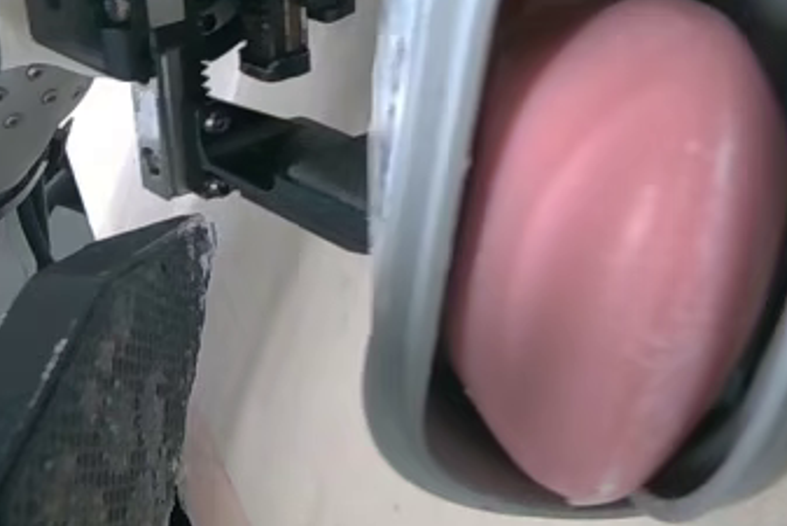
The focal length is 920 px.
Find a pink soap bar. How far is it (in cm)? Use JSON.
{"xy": [624, 241], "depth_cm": 6.2}
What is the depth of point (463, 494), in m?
0.08
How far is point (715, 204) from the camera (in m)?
0.06
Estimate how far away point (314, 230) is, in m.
0.16
